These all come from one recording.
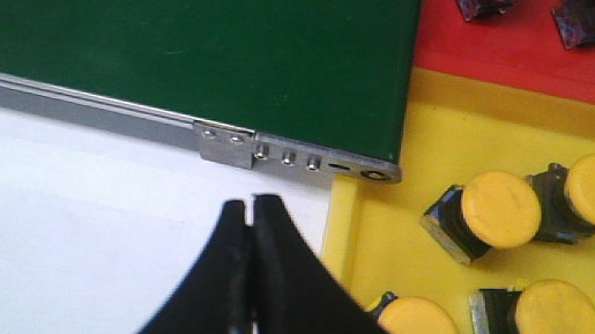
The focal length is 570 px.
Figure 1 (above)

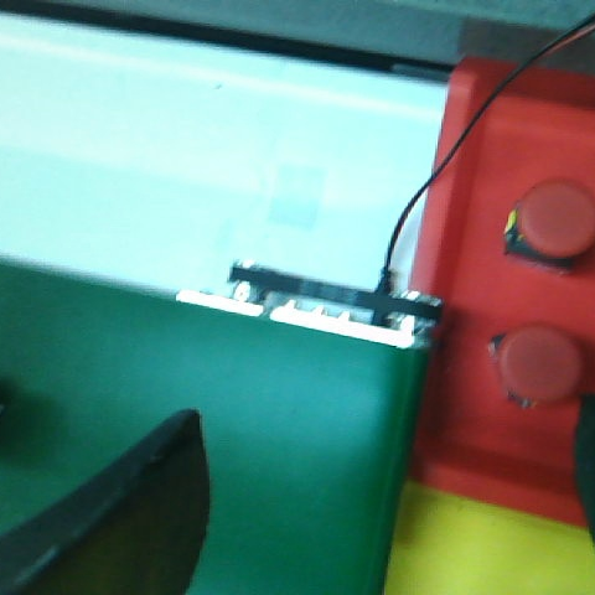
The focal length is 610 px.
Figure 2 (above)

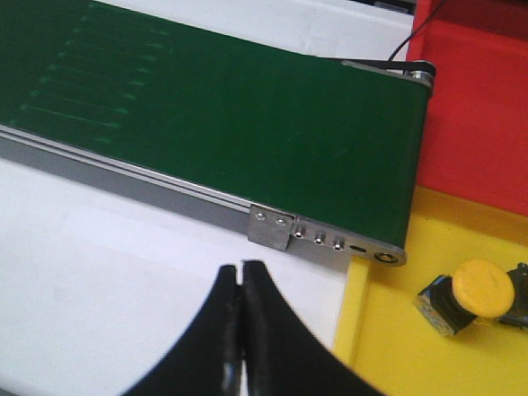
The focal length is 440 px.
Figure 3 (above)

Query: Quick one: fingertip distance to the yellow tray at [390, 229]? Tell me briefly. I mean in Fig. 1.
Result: roughly 10.0 in
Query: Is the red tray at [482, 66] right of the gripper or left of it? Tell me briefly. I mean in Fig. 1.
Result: Confirmed: right.
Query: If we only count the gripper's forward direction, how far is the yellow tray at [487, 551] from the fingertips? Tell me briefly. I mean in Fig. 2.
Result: The yellow tray at [487, 551]: 6.5 in.
